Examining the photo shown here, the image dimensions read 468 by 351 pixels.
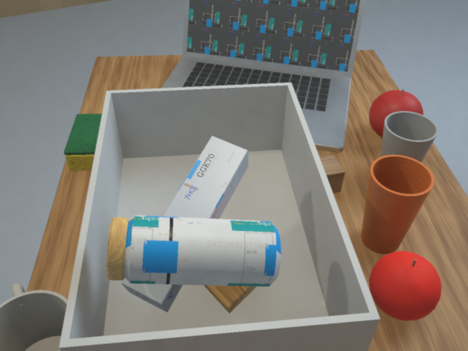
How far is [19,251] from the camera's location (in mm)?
1675

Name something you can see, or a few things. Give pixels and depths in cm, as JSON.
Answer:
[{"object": "laptop", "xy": [276, 53], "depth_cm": 91.1}, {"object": "mug", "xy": [31, 320], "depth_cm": 47.1}]

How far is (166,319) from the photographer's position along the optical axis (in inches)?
20.38

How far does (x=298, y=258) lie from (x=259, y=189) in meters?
0.132

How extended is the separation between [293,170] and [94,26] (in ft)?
9.091

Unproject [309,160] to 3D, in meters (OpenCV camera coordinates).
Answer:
(0.091, -0.018, 0.566)

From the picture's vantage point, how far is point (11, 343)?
1.524 ft

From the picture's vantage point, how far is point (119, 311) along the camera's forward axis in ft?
1.718

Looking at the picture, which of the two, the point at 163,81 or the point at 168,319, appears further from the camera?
the point at 163,81

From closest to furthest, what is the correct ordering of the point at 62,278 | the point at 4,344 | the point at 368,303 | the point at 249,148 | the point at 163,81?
the point at 368,303
the point at 4,344
the point at 62,278
the point at 249,148
the point at 163,81

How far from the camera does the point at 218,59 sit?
3.084 feet

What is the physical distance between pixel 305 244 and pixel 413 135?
0.249 meters

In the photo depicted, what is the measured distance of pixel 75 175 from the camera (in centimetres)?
69.7

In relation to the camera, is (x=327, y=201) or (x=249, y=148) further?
(x=249, y=148)

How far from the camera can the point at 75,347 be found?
0.370m

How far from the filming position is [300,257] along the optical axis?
1.914 ft

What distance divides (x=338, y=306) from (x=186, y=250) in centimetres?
18.2

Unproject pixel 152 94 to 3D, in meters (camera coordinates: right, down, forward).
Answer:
(-0.113, -0.112, 0.653)
